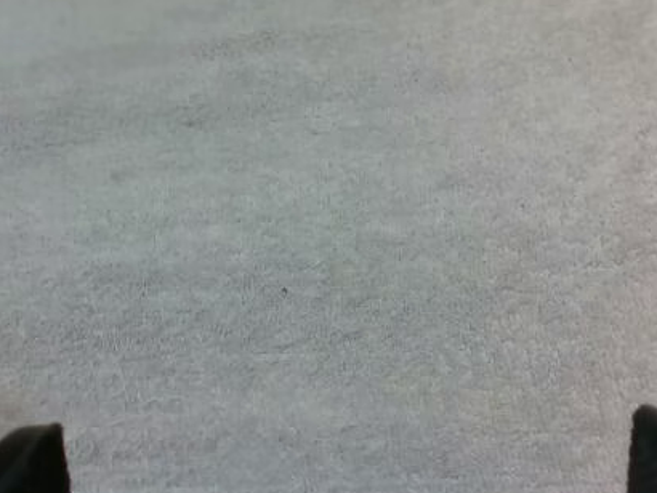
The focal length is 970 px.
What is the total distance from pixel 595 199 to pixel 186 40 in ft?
0.946

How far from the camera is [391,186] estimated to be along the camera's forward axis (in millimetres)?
499

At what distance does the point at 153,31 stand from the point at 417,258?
0.920ft

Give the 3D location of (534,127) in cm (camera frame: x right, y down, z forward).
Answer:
(10.7, -6.2, 51.5)

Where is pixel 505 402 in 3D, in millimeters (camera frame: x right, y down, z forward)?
(71, 63, 395)

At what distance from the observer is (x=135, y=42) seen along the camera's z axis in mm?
634

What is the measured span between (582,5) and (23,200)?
341mm

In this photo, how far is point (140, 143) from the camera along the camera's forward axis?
1.823ft

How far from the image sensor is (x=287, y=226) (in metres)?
0.488

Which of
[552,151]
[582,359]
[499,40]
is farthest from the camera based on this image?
[499,40]

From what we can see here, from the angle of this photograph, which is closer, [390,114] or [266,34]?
[390,114]

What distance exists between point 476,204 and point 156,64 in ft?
0.792

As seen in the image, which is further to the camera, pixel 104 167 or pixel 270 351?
pixel 104 167

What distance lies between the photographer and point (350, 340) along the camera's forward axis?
43.0 centimetres

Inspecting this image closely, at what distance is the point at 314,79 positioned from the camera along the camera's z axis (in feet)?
1.889

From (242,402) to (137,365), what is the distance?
5.6 cm

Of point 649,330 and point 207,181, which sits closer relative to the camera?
point 649,330

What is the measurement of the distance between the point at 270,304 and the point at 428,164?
119 millimetres

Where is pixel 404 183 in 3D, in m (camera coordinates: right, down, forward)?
(0.039, -0.032, 0.499)

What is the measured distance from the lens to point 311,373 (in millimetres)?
419

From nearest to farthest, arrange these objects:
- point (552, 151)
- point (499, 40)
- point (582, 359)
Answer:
point (582, 359), point (552, 151), point (499, 40)

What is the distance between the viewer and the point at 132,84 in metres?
0.600

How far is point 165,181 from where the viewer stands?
0.527 m
